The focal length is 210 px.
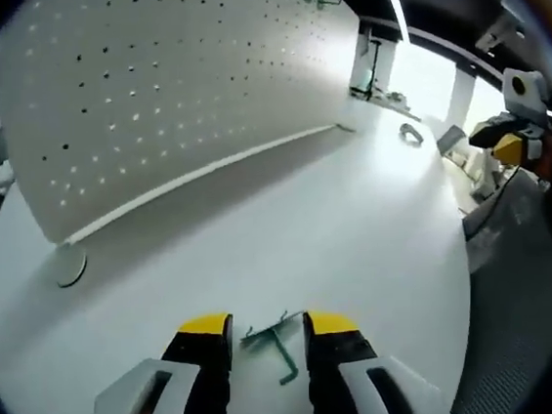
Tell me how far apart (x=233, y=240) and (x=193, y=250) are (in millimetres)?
37

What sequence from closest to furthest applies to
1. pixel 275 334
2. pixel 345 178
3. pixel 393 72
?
1. pixel 275 334
2. pixel 345 178
3. pixel 393 72

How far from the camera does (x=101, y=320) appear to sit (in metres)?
0.099

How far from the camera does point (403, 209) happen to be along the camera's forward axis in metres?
0.268

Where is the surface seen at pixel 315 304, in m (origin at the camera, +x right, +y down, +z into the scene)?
(0.031, 0.075, 0.147)

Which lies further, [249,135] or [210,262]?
[249,135]

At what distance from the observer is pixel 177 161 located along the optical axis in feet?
0.753

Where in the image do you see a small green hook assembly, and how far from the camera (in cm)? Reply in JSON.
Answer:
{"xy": [277, 343], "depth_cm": 11.9}

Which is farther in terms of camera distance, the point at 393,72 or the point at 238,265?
the point at 393,72

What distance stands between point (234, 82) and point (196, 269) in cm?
22.9

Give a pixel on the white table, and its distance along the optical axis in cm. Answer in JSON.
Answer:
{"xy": [340, 241], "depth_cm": 20.4}

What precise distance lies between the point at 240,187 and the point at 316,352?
0.214m

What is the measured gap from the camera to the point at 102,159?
146 millimetres

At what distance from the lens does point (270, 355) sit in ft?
0.366

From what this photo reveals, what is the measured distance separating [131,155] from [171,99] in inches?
2.90

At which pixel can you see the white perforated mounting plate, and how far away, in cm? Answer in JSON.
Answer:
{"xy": [174, 95], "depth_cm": 18.0}

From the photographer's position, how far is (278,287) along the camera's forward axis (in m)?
0.156

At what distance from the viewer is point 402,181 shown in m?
0.347

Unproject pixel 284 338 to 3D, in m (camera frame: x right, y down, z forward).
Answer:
(0.007, 0.090, 0.123)

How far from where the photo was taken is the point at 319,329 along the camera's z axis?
85 millimetres
